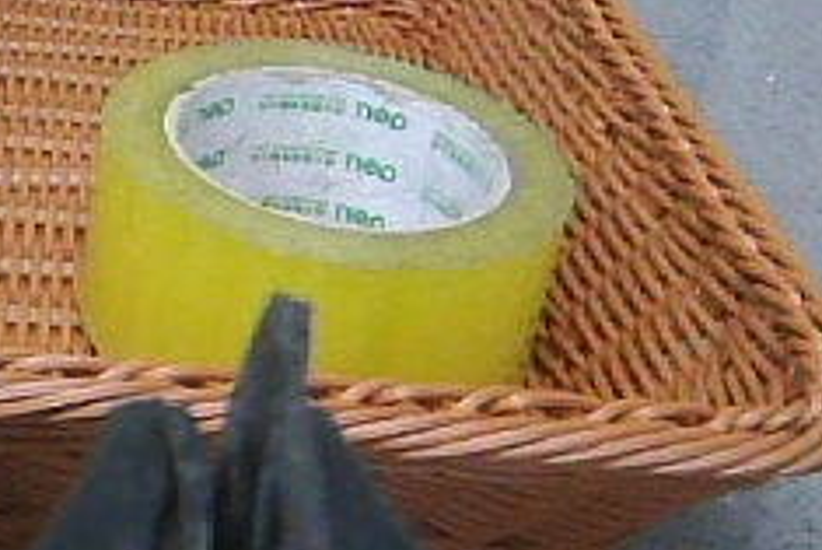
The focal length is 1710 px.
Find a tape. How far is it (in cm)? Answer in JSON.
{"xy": [330, 176], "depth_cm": 44.8}
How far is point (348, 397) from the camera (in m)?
0.308
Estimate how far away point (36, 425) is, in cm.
29.8
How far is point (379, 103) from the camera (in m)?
0.437
